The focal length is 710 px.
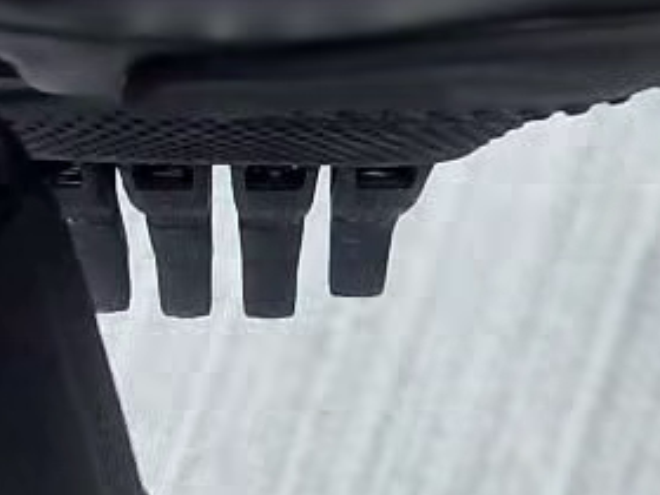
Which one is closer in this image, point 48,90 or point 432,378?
point 48,90

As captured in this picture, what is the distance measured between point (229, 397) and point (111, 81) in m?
0.640

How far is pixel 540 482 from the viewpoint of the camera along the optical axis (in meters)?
0.619

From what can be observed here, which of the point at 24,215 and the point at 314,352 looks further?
the point at 314,352

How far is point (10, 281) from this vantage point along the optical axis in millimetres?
63

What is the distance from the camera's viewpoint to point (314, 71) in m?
0.073

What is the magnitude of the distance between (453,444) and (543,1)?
60.8 centimetres

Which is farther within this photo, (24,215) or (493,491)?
(493,491)

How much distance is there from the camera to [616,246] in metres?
0.622

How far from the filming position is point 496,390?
2.078 feet

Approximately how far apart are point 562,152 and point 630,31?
1.944 feet

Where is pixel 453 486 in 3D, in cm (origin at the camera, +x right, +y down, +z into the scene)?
(10.5, 20.7, 63.4)

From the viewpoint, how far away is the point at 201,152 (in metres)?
0.100

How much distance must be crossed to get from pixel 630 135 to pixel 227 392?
42.4 centimetres

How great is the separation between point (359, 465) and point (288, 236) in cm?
54.8

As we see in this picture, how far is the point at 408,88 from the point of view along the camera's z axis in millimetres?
77

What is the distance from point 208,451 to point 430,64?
2.172ft

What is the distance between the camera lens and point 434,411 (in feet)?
2.110

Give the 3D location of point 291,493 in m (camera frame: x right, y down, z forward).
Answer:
(-0.037, 0.229, 0.662)

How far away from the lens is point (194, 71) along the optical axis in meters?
0.072

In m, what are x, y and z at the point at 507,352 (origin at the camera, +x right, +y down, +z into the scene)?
(0.150, 0.090, 0.634)
